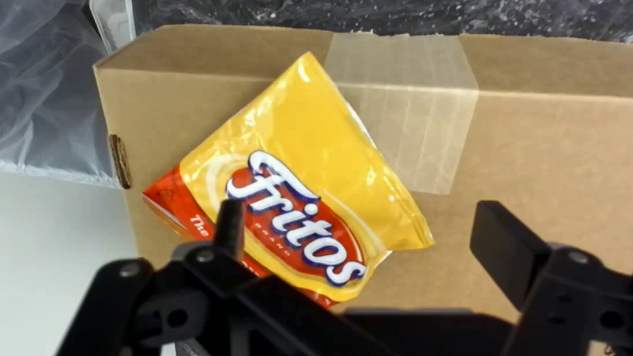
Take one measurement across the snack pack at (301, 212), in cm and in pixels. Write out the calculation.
Actual size ~ 11.2 cm
Edge pixels: (224, 123), (363, 284)
Size in the image = sqrt((363 - 224)**2 + (284 - 123)**2) = 213 px
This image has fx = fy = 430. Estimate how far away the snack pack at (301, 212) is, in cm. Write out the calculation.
Distance from the camera = focal length * actual size / size in the image = 430 * 11.2 / 213 = 22.6 cm
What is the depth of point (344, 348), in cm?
7.4
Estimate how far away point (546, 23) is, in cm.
26.0
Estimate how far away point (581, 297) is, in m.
0.092
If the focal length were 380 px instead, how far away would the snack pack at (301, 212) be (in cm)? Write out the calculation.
Distance from the camera = focal length * actual size / size in the image = 380 * 11.2 / 213 = 20.0 cm
